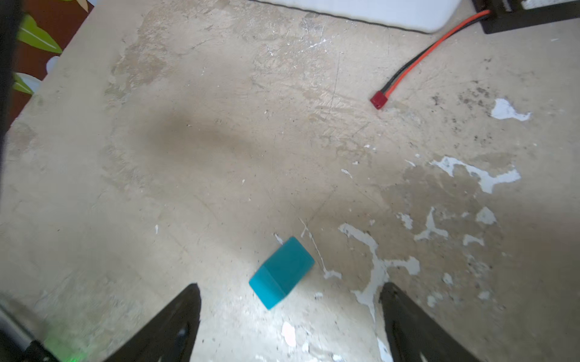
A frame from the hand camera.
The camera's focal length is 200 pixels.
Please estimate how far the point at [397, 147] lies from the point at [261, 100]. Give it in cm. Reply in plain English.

Measured point to point, the point at [397, 147] and the point at [261, 100] are 15.2 cm apart.

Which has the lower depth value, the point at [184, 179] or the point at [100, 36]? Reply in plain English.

Depth-wise, of the point at [184, 179] and the point at [100, 36], the nearer is the point at [184, 179].

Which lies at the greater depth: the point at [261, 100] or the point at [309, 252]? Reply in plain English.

For the point at [261, 100] versus the point at [309, 252], the deeper object is the point at [261, 100].

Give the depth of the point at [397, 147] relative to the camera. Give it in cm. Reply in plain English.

Along the camera's viewing axis, the point at [397, 147] is 19.8 cm out.

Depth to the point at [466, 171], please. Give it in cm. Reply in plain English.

The distance between the camera and the point at [466, 171] comes out to 18.3 cm.

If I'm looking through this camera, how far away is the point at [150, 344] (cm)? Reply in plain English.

In camera coordinates, the point at [150, 344] has a depth of 6.5 cm.

